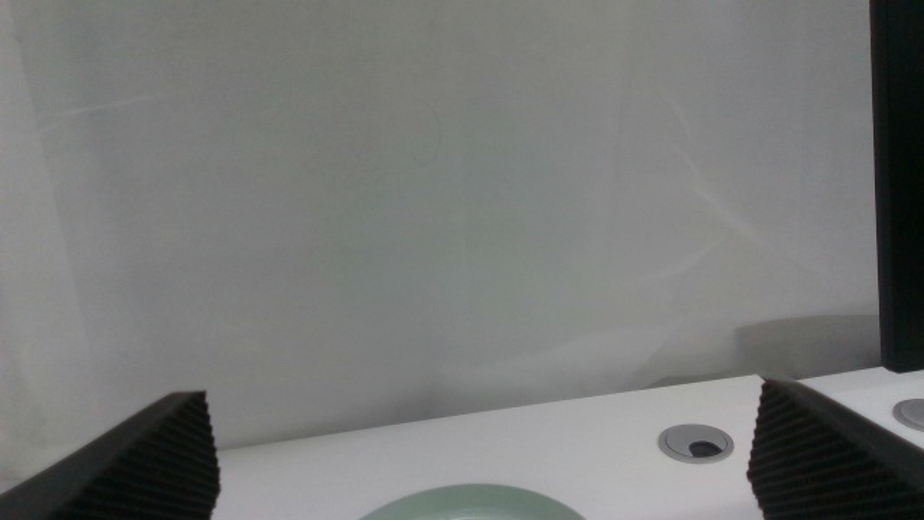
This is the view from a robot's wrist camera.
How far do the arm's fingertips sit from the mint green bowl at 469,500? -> 35.9cm
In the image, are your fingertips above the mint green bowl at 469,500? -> yes
